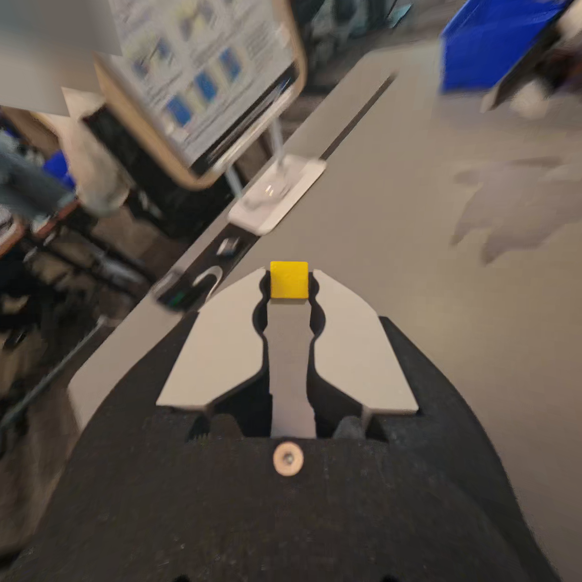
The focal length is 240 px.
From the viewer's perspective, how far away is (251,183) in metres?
0.658

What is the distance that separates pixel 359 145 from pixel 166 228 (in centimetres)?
105.7

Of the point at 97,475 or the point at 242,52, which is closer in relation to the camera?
the point at 97,475

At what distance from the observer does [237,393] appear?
66mm

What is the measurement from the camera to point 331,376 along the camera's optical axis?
0.232 ft

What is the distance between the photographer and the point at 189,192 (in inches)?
47.67

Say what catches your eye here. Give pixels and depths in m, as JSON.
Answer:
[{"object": "yellow cube", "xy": [289, 279], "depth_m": 0.128}, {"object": "grey tabletop", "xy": [441, 315], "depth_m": 0.326}]

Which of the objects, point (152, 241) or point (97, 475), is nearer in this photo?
point (97, 475)

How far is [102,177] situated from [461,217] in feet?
3.979

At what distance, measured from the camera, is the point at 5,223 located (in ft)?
4.019

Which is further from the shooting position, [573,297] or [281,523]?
[573,297]

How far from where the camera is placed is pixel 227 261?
53.9 cm

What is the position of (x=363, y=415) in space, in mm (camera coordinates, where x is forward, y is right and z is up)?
(63, 19, -32)

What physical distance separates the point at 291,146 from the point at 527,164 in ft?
1.666

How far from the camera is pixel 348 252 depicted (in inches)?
17.00

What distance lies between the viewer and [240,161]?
2.289 m

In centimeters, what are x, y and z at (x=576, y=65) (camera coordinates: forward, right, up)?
(24.9, 29.2, 23.0)

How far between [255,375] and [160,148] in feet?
1.407
